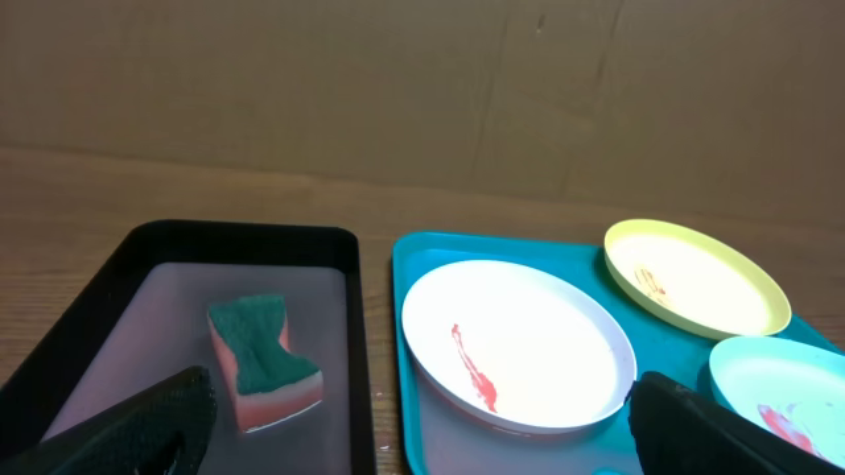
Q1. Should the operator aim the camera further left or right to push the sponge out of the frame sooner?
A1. Right

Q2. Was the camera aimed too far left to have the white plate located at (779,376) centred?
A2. Yes

